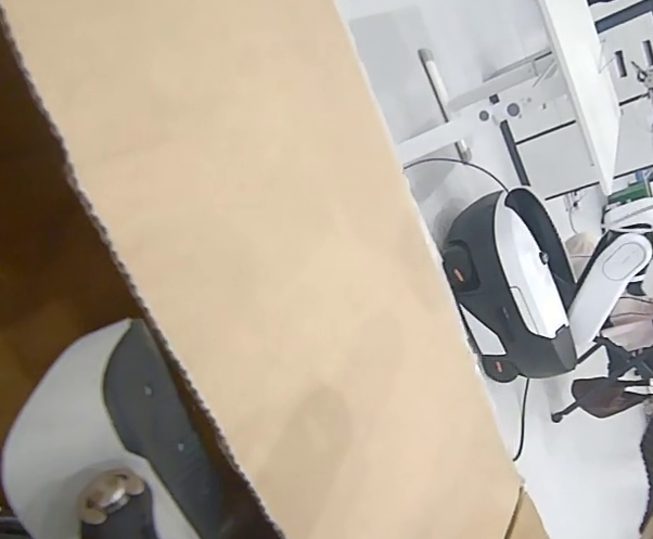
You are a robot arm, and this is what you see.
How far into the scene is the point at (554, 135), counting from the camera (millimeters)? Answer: I'd say 2764 millimeters.
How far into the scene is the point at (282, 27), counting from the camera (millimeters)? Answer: I'd say 165 millimeters.
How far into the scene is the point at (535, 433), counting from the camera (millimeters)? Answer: I'd say 2206 millimeters.
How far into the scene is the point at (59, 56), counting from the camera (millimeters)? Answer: I'd say 110 millimeters.
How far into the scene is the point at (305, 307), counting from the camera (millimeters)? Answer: I'd say 147 millimeters.
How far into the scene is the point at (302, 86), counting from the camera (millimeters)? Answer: I'd say 168 millimeters.
